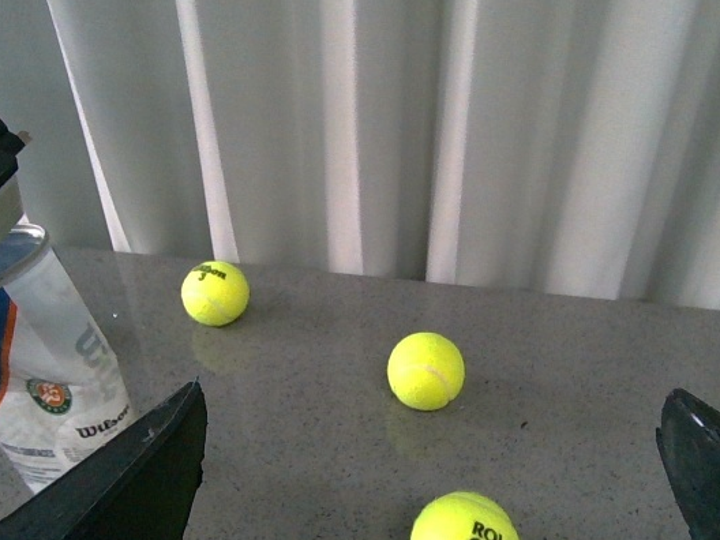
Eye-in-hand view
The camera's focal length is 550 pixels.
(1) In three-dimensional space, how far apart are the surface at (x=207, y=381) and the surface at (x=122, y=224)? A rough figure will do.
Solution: 30 centimeters
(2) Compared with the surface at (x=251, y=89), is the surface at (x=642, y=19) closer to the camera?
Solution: yes
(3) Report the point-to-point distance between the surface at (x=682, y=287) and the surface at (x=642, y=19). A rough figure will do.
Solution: 33 centimeters
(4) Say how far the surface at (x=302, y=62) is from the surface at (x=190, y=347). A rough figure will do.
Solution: 33 centimeters
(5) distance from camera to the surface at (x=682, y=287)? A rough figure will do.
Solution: 66 centimeters
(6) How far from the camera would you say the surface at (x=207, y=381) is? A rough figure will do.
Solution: 52 centimeters
